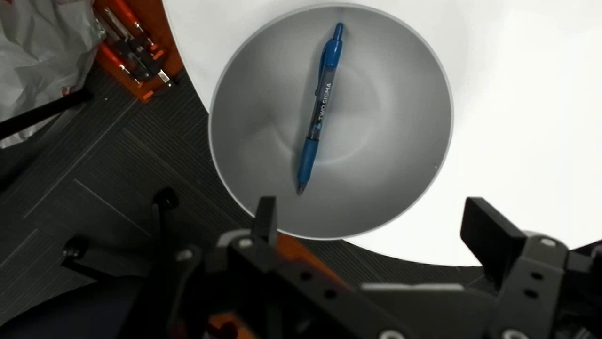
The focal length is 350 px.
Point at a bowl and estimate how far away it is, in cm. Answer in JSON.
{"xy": [414, 103], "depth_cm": 26.9}
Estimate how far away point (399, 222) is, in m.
0.34
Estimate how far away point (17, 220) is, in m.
1.13
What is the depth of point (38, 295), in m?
1.25
